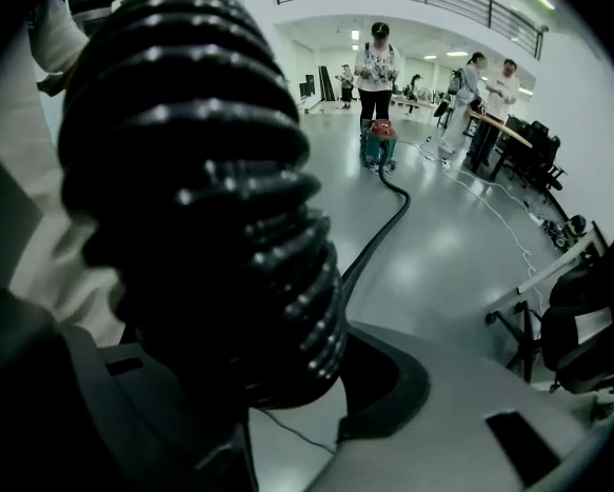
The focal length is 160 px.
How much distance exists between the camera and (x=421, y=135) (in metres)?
2.225

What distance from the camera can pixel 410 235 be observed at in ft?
3.398

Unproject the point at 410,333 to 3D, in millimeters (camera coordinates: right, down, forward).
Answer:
(539, 458, 692)

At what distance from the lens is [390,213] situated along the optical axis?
117.4cm

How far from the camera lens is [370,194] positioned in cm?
132.4

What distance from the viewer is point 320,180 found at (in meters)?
1.515

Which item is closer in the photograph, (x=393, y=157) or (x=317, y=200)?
(x=317, y=200)

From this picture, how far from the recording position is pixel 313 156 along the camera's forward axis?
186.9 cm

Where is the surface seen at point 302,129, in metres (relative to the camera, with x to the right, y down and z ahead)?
(-0.076, -2.256, 2.664)

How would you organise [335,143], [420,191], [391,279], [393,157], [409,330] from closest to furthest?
[409,330] < [391,279] < [420,191] < [393,157] < [335,143]

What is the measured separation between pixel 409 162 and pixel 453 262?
4.506 ft

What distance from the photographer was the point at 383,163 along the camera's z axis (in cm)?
138.3

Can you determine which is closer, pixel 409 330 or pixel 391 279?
pixel 409 330

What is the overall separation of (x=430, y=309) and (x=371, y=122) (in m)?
1.850

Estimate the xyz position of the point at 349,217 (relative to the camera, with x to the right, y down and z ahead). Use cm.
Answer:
(32.4, -21.9, 119.4)

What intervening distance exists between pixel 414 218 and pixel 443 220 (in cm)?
28.3

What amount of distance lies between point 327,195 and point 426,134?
2873 millimetres

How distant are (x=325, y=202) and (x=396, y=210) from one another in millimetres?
588

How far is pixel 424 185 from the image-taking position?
133.8cm

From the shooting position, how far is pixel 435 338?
645 mm

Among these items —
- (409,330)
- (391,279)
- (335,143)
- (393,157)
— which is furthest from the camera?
(335,143)

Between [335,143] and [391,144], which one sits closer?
[391,144]

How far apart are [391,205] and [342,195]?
0.424 metres
